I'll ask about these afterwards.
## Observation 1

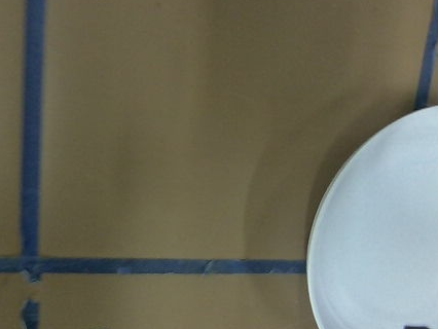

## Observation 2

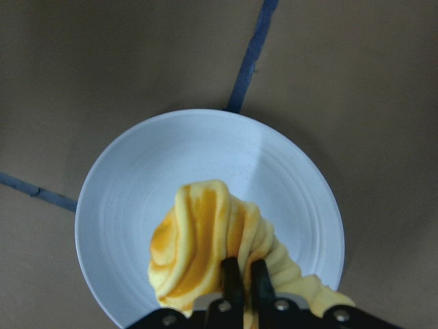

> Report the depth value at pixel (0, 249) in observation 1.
around 11.2 inches
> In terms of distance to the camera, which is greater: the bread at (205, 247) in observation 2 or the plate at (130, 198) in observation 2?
the plate
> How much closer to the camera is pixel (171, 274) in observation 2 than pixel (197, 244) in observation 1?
6.8 inches
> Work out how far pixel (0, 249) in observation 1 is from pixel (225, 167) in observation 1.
around 5.7 inches
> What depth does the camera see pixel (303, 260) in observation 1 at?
around 13.6 inches
